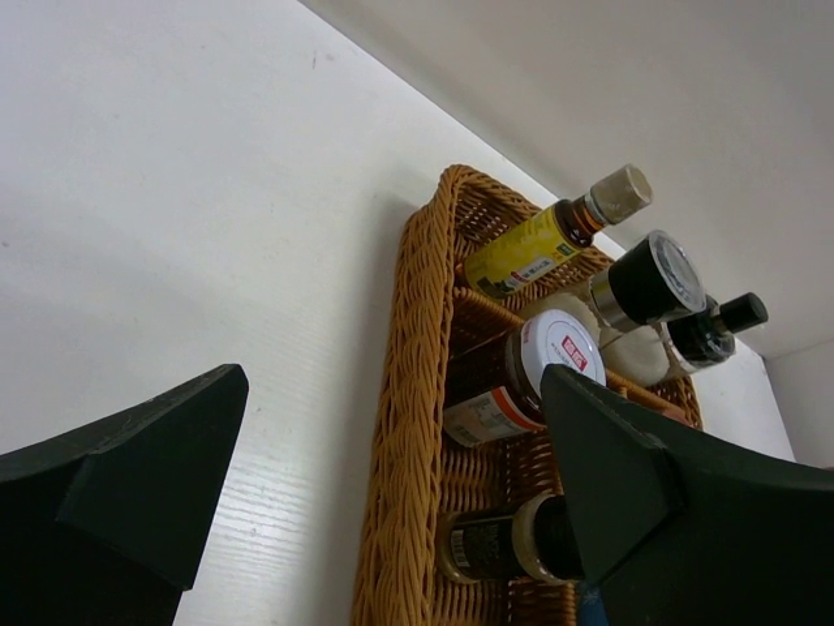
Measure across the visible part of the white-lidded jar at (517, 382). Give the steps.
Physical span ≈ 5.7 cm
Endpoints: (495, 339), (541, 428)
Span in the image = √((541 - 495)² + (428 - 339)²) = 100 px
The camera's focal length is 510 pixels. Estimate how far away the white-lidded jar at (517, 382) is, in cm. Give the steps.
Depth = focal length × physical span / span in the image = 510 × 5.7 / 100 = 29.1 cm
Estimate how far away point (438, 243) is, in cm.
32.4
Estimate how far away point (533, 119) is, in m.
0.548
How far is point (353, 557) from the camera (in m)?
0.270
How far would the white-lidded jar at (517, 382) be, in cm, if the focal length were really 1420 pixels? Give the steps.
Depth = focal length × physical span / span in the image = 1420 × 5.7 / 100 = 80.9 cm
